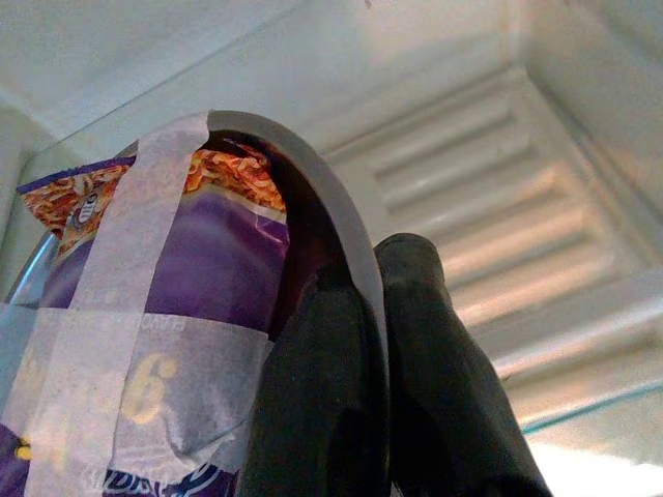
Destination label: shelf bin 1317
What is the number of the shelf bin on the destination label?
1317
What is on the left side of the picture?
A purple packet with tape on it
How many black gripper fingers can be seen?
Two
Depth of point column 153, row 58 from the viewer, in m? Roughly is fine. Tell me briefly.
Maybe 0.26 m.
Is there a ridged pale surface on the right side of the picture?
Yes, there is
Say which is more distant from the camera: point column 99, row 18 or point column 211, row 414. Answer in a sentence.
Point column 99, row 18 is deeper.
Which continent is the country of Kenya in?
Africa
From the camera, how far is point column 347, row 17, in m? Roughly is fine. Tell me briefly.
0.26 m, roughly.
What's farther from the viewpoint: point column 599, row 253 or the purple snack packet near column 197, row 259? Tell me briefly.
point column 599, row 253
